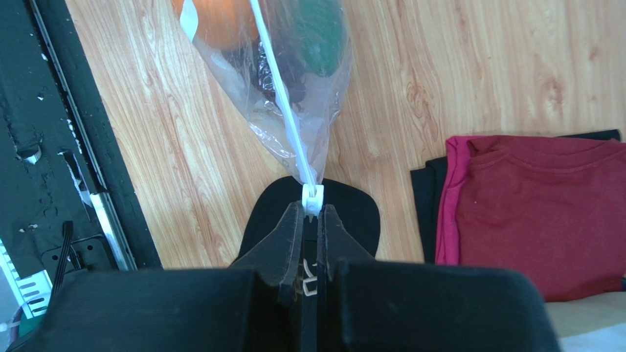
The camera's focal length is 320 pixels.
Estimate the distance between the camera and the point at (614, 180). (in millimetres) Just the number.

397

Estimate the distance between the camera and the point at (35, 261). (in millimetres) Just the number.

366

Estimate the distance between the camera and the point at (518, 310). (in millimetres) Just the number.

31

